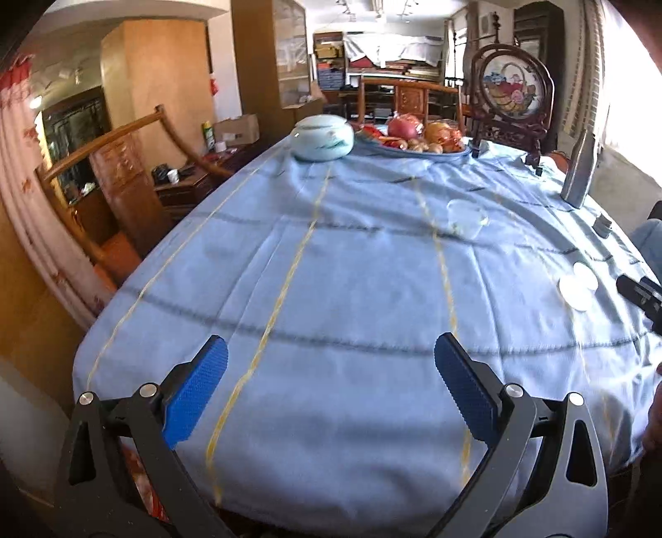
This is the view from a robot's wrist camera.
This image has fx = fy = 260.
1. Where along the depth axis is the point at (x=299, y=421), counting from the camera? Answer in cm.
13.8
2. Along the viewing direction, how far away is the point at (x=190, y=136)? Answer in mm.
1766
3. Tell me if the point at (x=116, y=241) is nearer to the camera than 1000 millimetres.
No
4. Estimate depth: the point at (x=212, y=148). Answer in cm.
200.1
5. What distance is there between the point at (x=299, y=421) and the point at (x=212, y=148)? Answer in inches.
97.1
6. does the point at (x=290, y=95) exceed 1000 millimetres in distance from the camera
Yes
